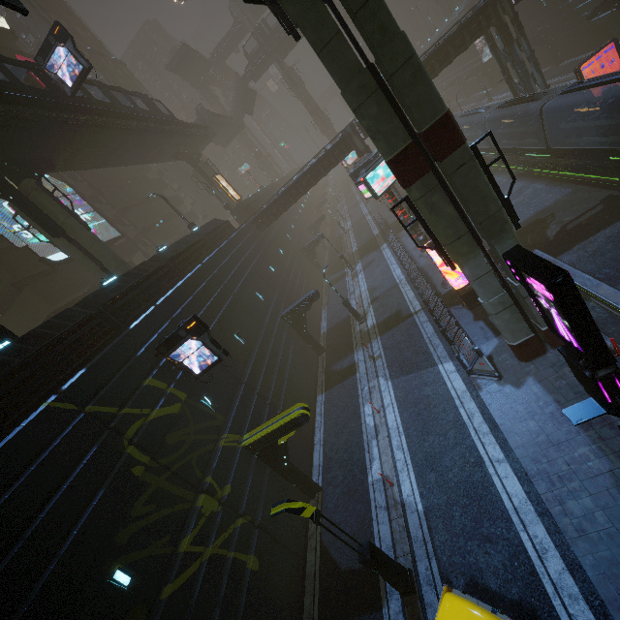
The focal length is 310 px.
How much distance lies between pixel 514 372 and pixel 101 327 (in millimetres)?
17322

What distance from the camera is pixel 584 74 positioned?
1259 inches

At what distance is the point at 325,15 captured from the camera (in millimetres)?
8398

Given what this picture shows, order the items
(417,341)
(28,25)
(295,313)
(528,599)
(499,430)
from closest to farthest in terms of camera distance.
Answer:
(528,599)
(499,430)
(417,341)
(295,313)
(28,25)

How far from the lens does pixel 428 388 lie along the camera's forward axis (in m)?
15.7

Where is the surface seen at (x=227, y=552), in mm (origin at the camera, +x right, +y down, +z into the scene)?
(-2910, 8525, 10891)

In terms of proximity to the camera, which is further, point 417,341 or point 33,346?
point 417,341

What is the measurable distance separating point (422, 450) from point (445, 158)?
453 inches

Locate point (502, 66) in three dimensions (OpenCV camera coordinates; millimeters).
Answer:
(16836, -21331, 27141)

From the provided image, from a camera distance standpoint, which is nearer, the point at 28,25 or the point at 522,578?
the point at 522,578

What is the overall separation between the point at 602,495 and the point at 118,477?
14.1 m

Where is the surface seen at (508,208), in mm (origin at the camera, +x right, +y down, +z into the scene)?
(6790, -3470, 10625)

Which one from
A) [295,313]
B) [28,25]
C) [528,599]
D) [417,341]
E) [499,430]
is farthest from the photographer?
[28,25]

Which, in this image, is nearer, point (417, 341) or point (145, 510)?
point (145, 510)

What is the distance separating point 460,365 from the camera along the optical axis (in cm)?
1544

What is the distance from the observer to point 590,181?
20.7 meters

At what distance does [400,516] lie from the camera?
1204 centimetres

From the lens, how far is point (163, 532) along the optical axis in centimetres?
987

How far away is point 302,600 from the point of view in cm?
1228

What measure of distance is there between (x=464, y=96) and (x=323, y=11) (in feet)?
264

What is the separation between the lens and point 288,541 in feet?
44.0

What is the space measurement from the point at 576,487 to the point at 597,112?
19.3m

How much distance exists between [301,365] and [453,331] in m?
11.1
